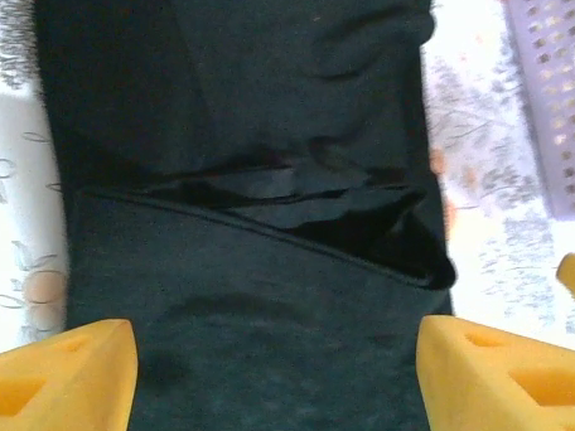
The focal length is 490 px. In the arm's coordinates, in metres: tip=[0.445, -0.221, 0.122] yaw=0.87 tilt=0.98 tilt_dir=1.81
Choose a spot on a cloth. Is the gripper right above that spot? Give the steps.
Cloth: at (276, 393)
Where the gripper would land: (84, 326)
Offset right in the picture: about 0.083 m
Offset up in the picture: about -0.030 m
Picture right, in the arm's axes = (cos(yaw), sin(yaw)) = (cos(0.87), sin(0.87)) = (0.645, 0.764)
Picture up, in the arm's axes = (-sin(yaw), cos(yaw)) = (-0.764, 0.645)
Move = offset right * picture right + offset up * picture up = 0.083 * (0.645, 0.764) + (-0.030) * (-0.764, 0.645) = (0.076, 0.044) m
Goal = tip + move = (0.445, -0.221) + (0.076, 0.044) = (0.521, -0.177) m
Length of the move = sqrt(0.076^2 + 0.044^2) = 0.088 m
Lined up (within 0.02 m)? 0.088 >= 0.02, so no
